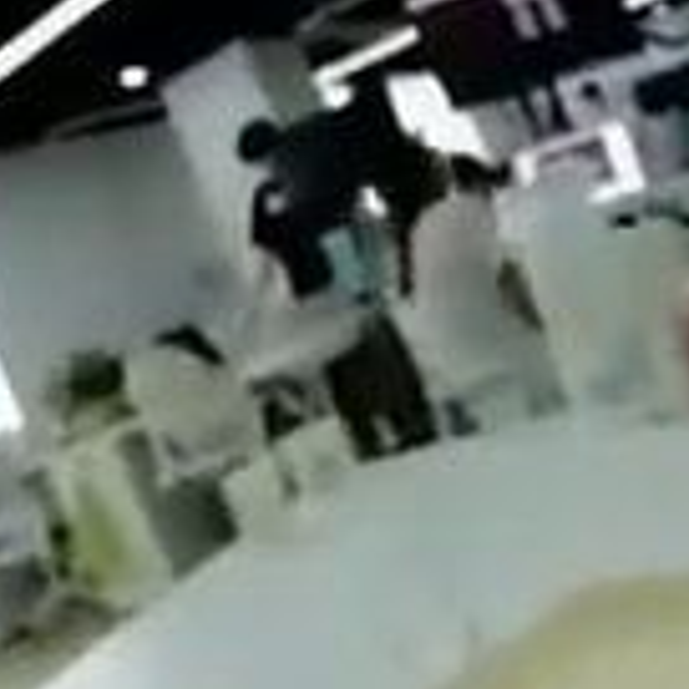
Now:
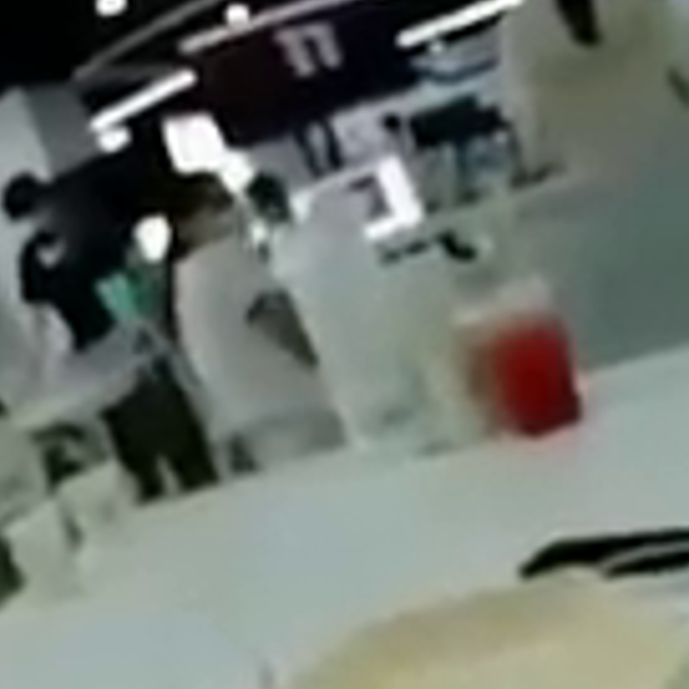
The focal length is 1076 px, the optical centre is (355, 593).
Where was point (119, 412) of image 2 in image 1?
[339, 368]
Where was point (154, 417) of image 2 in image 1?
[375, 374]
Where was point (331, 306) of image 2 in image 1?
[556, 269]
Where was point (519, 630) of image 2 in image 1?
out of view
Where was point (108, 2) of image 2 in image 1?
out of view
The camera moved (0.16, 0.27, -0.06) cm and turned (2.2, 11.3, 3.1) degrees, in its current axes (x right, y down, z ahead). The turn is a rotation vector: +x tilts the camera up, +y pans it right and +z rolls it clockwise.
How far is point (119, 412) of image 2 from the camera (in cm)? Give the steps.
Same point in image 1: (339, 368)
Lens distortion: too large to triangulate
Depth by eye ≈ 401.4 cm
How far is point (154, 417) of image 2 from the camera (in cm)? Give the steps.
Same point in image 1: (375, 374)
Lens distortion: small
With the camera's turn undone = (375, 374) rotated by (-2.2, -11.3, -3.1) degrees = (150, 419)
Disparity in x = 150 − 154 = -4 px, too small to triangulate
Depth by eye ≈ 415.9 cm
